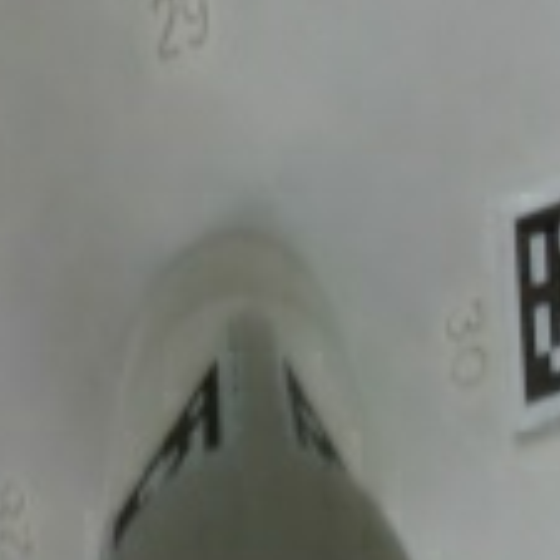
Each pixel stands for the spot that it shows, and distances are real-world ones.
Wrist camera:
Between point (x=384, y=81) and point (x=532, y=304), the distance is 4 cm.
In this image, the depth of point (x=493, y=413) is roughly 15 cm.
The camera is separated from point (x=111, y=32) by 13 cm.
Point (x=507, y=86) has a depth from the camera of 14 cm.
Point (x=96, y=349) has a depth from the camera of 14 cm.
